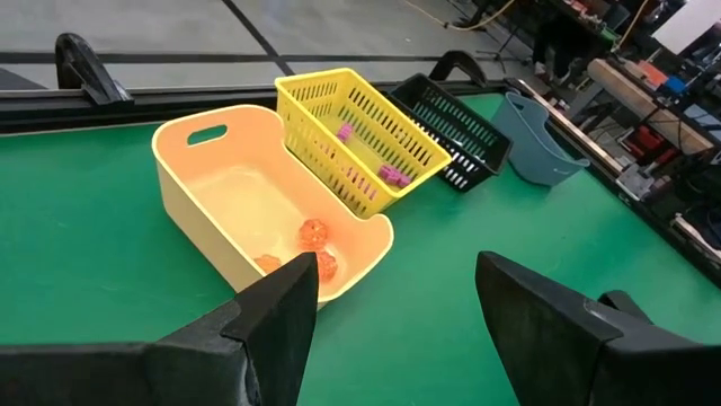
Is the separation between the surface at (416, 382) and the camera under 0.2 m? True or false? False
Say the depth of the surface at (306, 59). Approximately 2.15 m
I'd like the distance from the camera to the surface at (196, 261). Approximately 0.24 m
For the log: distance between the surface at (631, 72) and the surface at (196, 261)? Approximately 2.32 m
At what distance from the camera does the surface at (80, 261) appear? Approximately 0.21 m
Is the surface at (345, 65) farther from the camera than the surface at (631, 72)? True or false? True
